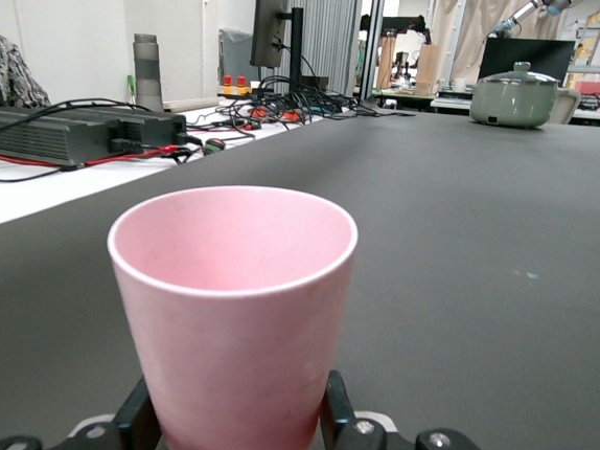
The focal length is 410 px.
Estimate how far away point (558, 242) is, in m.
0.387
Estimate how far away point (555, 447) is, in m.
0.168
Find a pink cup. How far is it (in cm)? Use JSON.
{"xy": [231, 272], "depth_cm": 15.7}
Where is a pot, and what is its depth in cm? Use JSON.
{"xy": [517, 98], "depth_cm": 126.5}
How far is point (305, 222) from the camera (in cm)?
14.4
